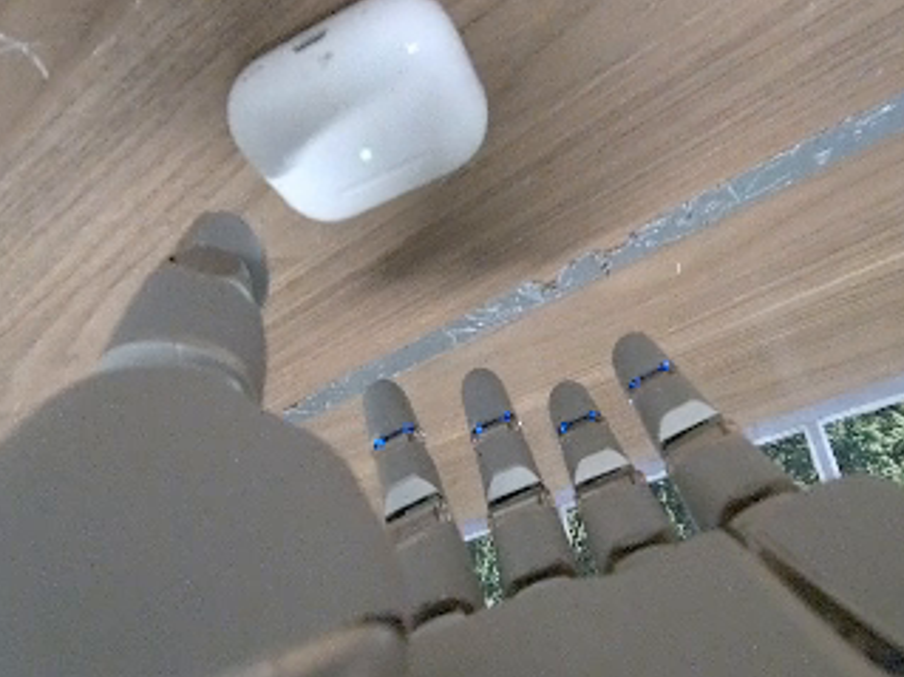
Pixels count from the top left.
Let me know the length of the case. approx. 5.6 cm
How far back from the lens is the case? approx. 14.3 cm
